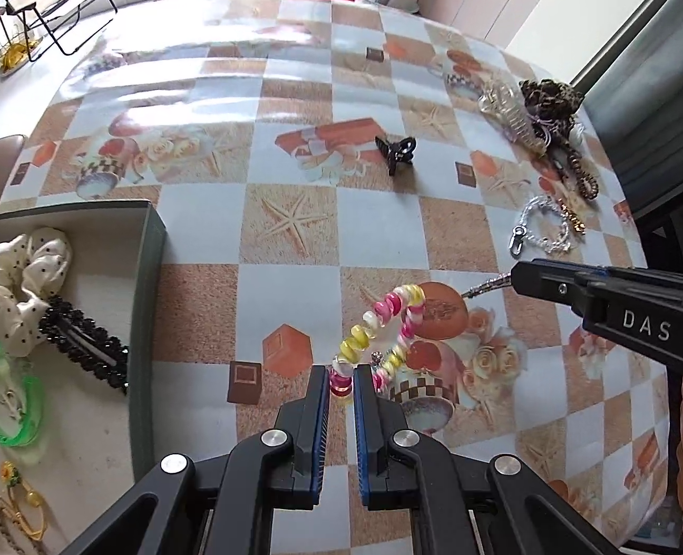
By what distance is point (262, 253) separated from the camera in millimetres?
208

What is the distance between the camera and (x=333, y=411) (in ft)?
0.605

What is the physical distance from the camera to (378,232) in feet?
0.757

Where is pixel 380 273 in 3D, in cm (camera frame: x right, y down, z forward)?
(2.6, -0.3, 22.1)

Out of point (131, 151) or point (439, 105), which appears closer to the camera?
point (131, 151)

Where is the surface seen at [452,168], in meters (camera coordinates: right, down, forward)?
(0.099, -0.098, 0.269)

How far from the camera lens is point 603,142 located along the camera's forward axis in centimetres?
40.5

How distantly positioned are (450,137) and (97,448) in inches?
15.08

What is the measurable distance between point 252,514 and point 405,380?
0.163 metres

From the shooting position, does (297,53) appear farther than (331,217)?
Yes

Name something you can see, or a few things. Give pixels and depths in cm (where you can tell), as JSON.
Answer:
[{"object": "spiral bracelet", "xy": [386, 334]}, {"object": "box", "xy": [149, 269], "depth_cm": 16.9}]

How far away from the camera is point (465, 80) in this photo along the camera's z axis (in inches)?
12.80

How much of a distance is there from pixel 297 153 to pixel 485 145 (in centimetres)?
19.3

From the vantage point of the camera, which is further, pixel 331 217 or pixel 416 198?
pixel 416 198

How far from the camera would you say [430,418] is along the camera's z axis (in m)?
0.194

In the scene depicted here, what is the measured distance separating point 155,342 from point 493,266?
25.3 centimetres

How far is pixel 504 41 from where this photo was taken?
76.7cm

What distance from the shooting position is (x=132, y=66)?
0.243 m
